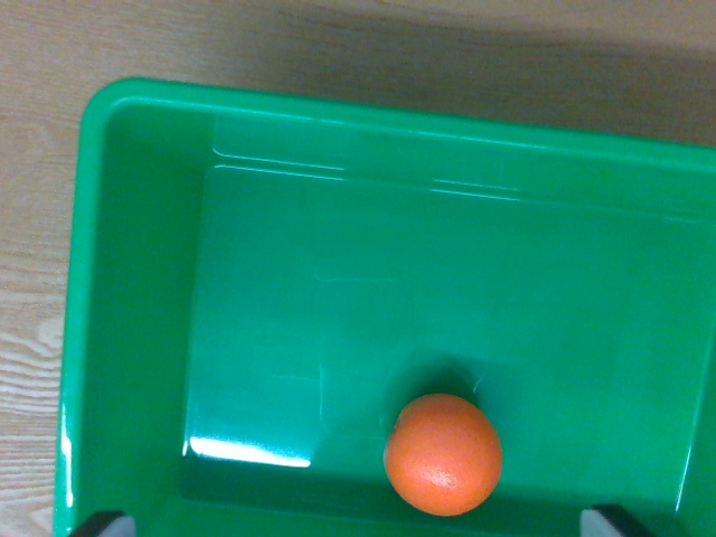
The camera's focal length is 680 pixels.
> Say the depth of the light wood-grain worktop located at x=39, y=224. Tell me briefly.
I'd estimate 43.7 centimetres.
> Looking at this photo, what's the depth of the green plastic bin located at x=145, y=280? Tell me briefly.
Depth: 37.0 centimetres.
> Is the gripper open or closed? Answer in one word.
Open
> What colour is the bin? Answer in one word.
Green
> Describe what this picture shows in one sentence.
A round orange fruit sits in an otherwise empty green plastic bin on a wood-grain surface, with the tips of a gripper just visible at the bottom edge.
> how far away is the spot at x=688, y=395 from the light wood-grain worktop located at x=39, y=224
Tell me briefly.
roughly 43.7 centimetres
